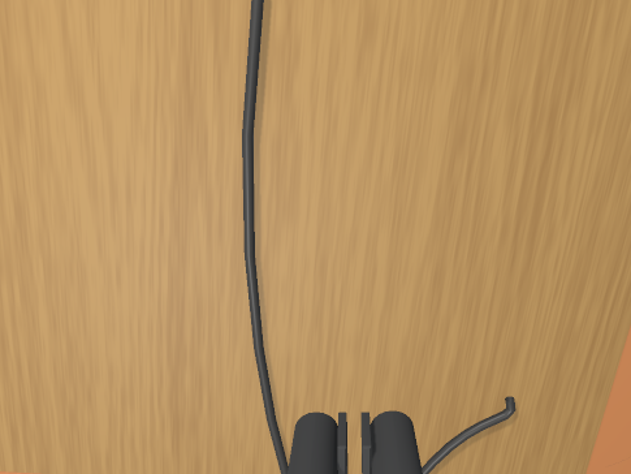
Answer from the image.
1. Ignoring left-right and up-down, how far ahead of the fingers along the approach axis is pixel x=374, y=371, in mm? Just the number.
101
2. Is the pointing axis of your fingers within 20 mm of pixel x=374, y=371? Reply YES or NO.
NO
